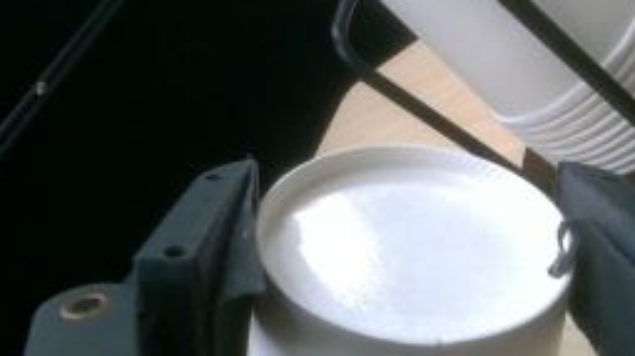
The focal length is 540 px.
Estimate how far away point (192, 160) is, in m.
1.283
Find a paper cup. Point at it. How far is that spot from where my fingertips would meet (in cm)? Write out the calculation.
Where the fingertips would meet: pixel (398, 193), depth ≈ 11.2 cm
Paper cup: pixel (409, 317), depth ≈ 7.4 cm
Forward = object depth - fingertip depth = 7.4 - 11.2 = -3.8 cm
Right of the fingertips ≈ -0.1 cm
Down from the fingertips ≈ 1.5 cm
Total distance = √(forward² + right² + down²) = √((-3.8)² + (-0.1)² + 1.5²) = 4.1 cm
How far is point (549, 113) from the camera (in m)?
0.190
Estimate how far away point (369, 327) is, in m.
0.072
